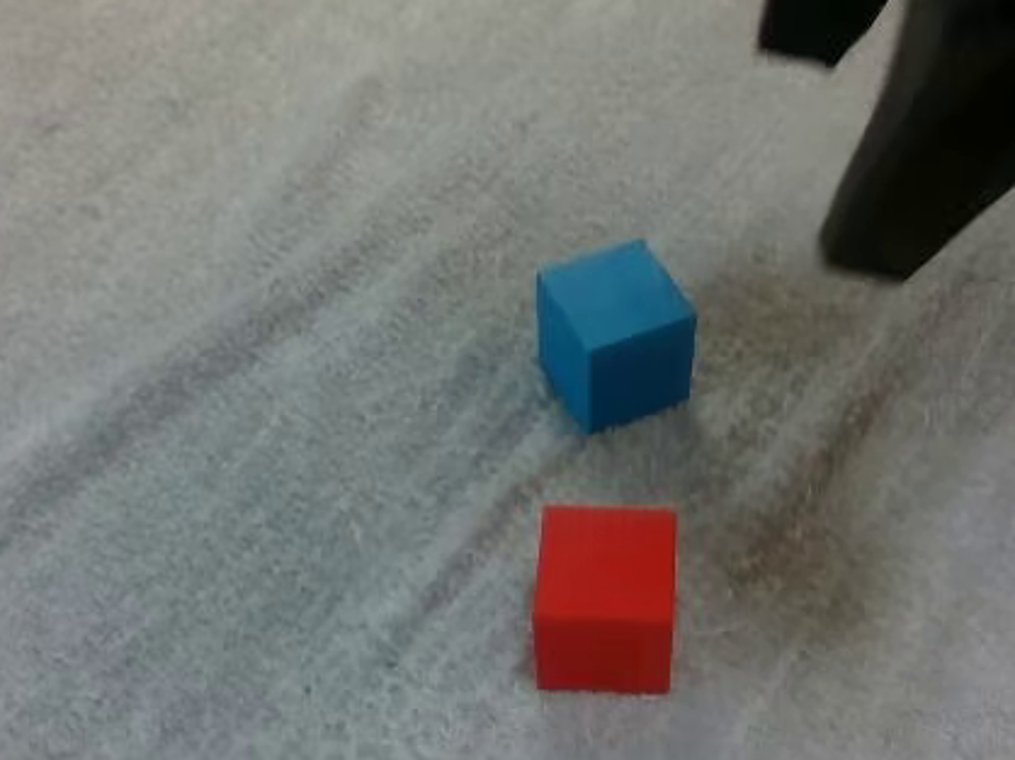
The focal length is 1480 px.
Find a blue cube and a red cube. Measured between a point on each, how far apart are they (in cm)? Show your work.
Blue cube: pixel (615, 321), depth ≈ 43.8 cm
Red cube: pixel (605, 603), depth ≈ 37.3 cm
Gap in the image plane ≈ 8.2 cm
Depth gap = 43.8 − 37.3 = 6.5 cm
Distance = √(gap in the image plane² + depth gap²) = √(8.2² + 6.5²) = 10.5 cm
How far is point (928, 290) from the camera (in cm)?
49.9
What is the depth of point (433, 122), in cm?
53.3
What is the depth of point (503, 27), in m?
0.570
